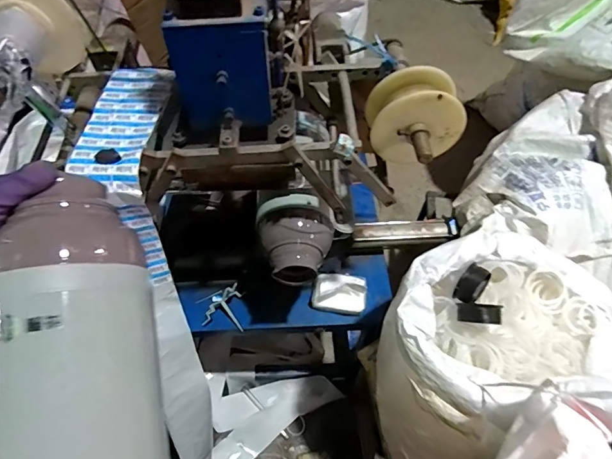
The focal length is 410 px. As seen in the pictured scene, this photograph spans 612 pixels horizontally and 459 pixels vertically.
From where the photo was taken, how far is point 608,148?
2.949ft

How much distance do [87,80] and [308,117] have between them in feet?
1.375

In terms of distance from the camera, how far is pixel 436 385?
0.616 m

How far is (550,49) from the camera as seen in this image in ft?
4.305

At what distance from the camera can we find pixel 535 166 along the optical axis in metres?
0.933

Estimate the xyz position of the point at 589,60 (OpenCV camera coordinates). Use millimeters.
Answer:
(809, -482, 1190)

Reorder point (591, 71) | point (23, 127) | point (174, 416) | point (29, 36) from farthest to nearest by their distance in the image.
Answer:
1. point (591, 71)
2. point (23, 127)
3. point (174, 416)
4. point (29, 36)

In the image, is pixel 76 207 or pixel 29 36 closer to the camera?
pixel 76 207

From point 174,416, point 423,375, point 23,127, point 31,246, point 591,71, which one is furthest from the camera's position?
point 591,71

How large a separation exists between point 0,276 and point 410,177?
1870mm

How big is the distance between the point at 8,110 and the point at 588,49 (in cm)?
143.0

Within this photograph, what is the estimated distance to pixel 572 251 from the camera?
33.81 inches

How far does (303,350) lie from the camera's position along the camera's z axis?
1.531 m

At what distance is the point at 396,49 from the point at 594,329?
59.0 cm

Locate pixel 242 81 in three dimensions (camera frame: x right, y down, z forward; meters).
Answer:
(-0.087, -0.203, 0.561)

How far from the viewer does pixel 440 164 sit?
2464mm

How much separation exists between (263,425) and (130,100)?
107.4cm

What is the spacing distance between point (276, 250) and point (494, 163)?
60.3 centimetres

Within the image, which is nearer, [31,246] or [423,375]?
[31,246]

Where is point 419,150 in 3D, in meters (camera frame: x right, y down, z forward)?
(0.163, -0.114, 0.593)

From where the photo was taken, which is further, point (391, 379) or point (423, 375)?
point (391, 379)

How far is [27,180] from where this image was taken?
14.65 inches

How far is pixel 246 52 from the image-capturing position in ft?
1.728
